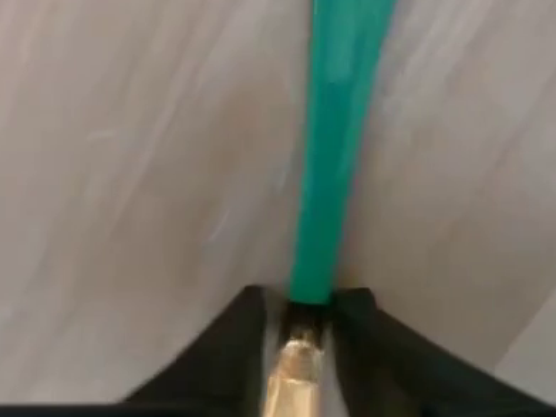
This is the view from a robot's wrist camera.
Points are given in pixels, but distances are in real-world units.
Q: The spot at (428, 335) from the spot at (23, 138), distance? A rough figure will do. Don't use digits.
A: eight centimetres
Q: Can you tell how far the spot at (519, 37) is from the camera? A rough figure will do. Don't use digits.
A: seven centimetres
Q: Tell me if the spot at (23, 138) is beyond 12 centimetres from the camera.
A: nope
Q: How much distance separates the camera from the spot at (506, 308)? A rough figure will do. Don't use digits.
A: nine centimetres
